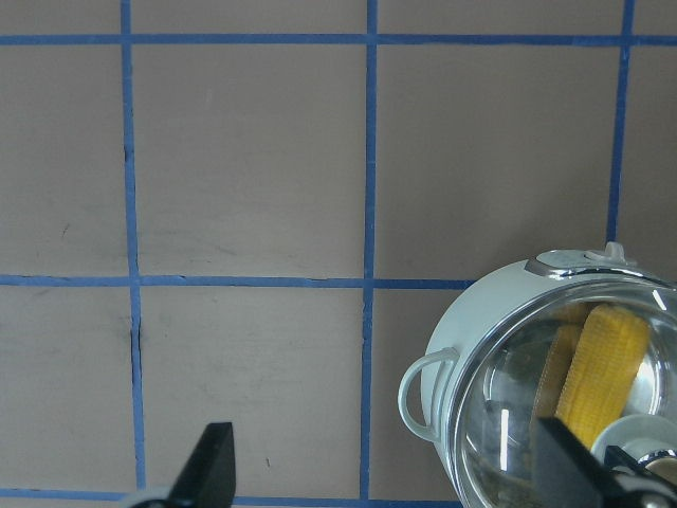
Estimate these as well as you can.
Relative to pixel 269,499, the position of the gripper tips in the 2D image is higher.
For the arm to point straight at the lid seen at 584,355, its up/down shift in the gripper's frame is 5.4 centimeters down.
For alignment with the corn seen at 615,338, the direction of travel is right.
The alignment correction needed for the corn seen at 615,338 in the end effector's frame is 21.3 centimeters right and 3.6 centimeters down.
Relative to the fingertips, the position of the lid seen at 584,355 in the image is higher.
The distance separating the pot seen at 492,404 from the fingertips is 33.2 centimeters.
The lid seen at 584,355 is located 32.2 centimeters from the end effector's fingertips.
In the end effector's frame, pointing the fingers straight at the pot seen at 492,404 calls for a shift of 12.8 centimeters right and 11.2 centimeters down.
